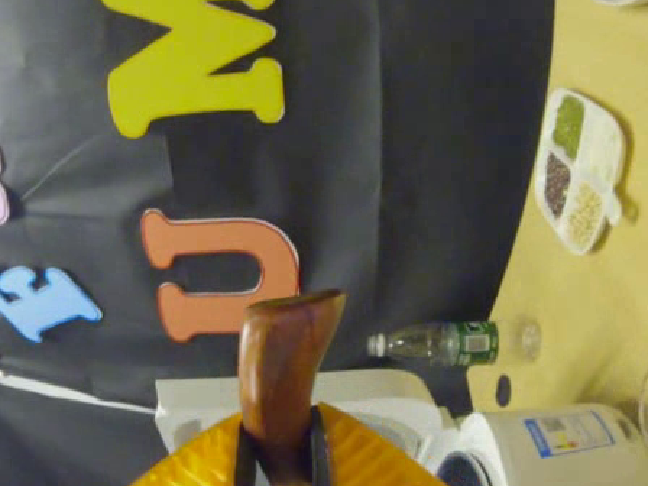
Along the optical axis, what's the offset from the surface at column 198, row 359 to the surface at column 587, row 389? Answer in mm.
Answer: -509 mm, approximately.
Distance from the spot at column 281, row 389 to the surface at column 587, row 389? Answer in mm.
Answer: Best guess: 412 mm.
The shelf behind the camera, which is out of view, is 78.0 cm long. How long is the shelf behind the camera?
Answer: The shelf behind the camera is 78.0 cm long.
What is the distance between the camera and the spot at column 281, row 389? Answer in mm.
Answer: Approximately 115 mm.
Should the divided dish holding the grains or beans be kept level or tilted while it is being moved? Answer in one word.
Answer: Level
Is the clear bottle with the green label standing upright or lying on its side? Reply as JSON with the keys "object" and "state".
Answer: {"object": "clear bottle", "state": "lying on its side"}
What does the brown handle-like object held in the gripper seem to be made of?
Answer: It seems to be made of polished wood.
